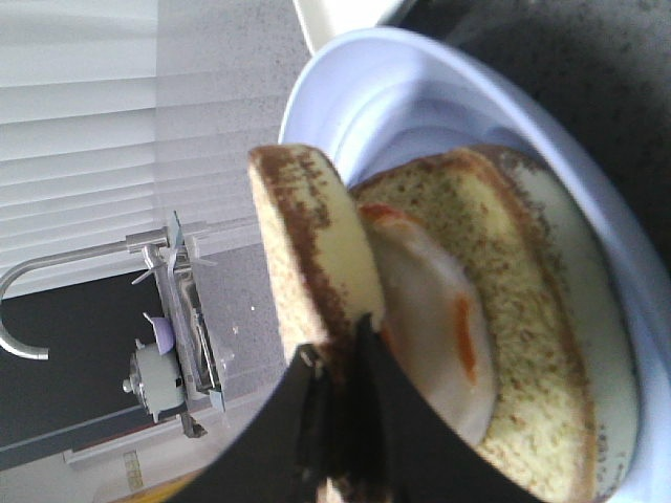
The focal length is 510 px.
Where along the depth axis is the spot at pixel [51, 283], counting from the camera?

179.9 cm.

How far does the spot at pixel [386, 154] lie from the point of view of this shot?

21.3 cm.

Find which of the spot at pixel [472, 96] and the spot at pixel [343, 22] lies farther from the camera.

The spot at pixel [343, 22].

